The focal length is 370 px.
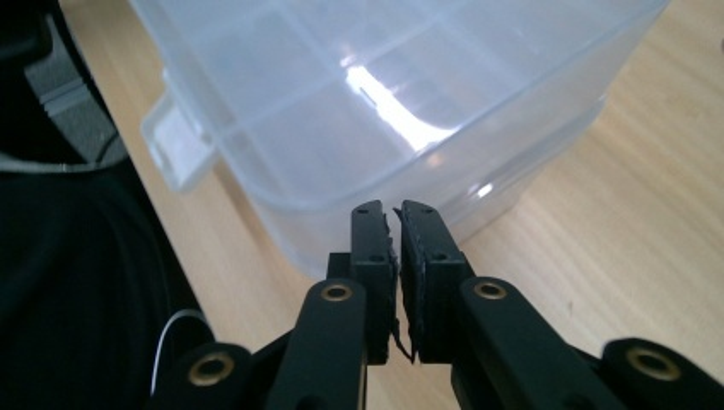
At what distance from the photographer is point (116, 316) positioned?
271 mm

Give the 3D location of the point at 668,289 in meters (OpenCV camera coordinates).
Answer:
(0.213, 0.059, 0.255)

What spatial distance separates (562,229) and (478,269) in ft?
0.235

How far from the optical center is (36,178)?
1.075ft

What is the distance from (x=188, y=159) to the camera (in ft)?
0.790

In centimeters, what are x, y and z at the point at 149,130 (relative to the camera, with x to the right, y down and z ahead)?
(-14.9, -5.2, 26.0)

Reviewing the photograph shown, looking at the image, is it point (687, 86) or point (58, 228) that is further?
point (687, 86)

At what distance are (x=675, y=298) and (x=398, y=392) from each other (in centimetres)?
20.0

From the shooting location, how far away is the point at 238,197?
0.309 m

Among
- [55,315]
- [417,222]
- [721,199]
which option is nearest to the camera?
[417,222]

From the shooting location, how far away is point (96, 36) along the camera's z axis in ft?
1.304

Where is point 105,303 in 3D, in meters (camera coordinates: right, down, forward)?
(-0.189, 0.073, 0.272)

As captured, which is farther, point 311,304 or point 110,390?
point 110,390

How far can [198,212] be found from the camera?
30.6cm

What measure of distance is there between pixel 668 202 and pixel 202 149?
33.8 centimetres

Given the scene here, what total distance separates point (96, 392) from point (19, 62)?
33.1 centimetres

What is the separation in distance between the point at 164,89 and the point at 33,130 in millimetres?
203

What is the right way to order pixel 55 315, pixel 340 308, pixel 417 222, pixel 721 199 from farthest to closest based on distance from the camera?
pixel 721 199
pixel 55 315
pixel 417 222
pixel 340 308

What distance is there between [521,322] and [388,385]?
21.0 cm

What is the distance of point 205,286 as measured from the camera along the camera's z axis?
0.281 meters

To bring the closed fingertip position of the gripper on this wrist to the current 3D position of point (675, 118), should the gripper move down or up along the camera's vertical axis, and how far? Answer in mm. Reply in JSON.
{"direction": "up", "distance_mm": 78}

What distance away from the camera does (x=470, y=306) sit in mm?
64

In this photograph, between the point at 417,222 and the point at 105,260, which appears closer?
the point at 417,222

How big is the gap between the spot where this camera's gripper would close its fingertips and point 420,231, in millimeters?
24

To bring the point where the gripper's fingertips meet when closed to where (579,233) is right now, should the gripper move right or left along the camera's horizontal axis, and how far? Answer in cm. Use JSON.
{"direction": "right", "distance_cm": 15.4}

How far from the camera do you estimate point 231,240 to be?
294 millimetres

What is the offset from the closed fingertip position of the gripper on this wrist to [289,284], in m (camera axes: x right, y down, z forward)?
(-0.062, 0.053, 0.164)
